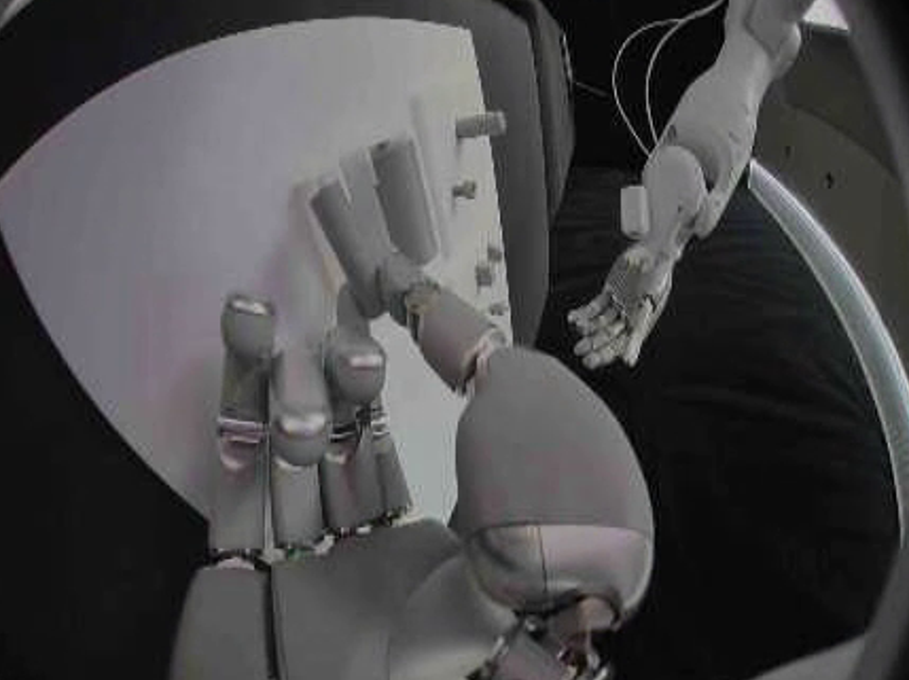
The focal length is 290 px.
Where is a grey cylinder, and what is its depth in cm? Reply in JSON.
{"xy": [401, 183], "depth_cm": 13.9}
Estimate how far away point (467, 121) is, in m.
0.205
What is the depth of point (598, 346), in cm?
34.7
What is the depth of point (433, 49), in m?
0.183
